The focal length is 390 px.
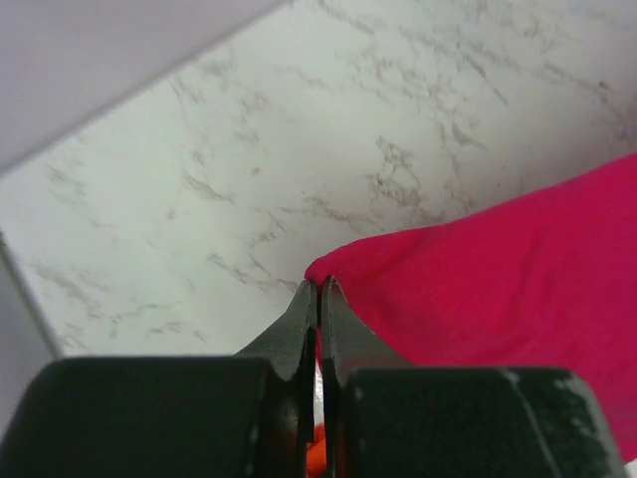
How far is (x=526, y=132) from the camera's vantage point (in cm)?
45.9

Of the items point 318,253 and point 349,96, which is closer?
point 318,253

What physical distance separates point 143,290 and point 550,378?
464 mm

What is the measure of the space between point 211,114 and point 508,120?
14.07 inches

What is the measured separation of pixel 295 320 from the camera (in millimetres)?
103

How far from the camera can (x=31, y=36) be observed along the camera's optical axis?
355 mm

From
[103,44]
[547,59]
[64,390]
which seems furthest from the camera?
[547,59]

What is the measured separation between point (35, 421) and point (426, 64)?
1.724ft

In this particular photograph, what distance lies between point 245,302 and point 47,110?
1.016 feet

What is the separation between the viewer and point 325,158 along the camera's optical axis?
459mm

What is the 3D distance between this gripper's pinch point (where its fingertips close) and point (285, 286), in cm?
29.0

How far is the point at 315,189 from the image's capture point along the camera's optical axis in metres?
0.45

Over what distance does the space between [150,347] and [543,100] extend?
54.0cm

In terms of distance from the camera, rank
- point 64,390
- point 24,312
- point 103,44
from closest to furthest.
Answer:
1. point 64,390
2. point 103,44
3. point 24,312

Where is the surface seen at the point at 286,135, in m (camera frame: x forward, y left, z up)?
(0.466, 0.045, 0.125)

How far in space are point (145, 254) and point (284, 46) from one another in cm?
30.5

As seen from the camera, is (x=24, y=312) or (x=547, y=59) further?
(x=547, y=59)

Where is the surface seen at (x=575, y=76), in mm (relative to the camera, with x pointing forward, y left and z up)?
(471, -307, 201)

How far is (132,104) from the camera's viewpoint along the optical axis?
479 millimetres

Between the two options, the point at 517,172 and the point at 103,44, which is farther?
the point at 517,172

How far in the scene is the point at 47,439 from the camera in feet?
0.10

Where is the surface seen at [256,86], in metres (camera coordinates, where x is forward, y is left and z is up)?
(0.479, 0.084, 0.190)

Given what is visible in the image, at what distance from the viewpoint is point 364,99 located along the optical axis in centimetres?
47.2

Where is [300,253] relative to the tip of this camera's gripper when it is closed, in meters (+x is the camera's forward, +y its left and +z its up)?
(0.291, 0.026, 0.004)

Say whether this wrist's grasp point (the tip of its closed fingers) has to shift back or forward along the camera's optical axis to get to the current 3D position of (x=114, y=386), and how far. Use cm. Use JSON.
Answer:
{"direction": "back", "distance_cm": 11.7}

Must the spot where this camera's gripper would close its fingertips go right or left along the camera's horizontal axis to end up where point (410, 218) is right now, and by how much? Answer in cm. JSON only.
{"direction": "right", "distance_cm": 10.0}

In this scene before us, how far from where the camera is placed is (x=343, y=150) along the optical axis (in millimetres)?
461
